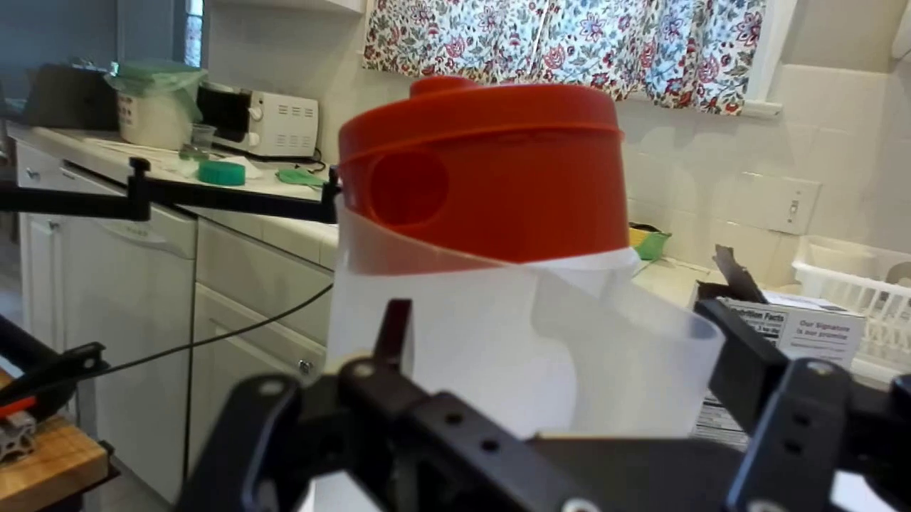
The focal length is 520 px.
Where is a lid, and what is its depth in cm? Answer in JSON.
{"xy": [450, 109], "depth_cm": 17.2}
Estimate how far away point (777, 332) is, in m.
0.32
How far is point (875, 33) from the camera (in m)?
1.02
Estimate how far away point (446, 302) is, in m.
0.17
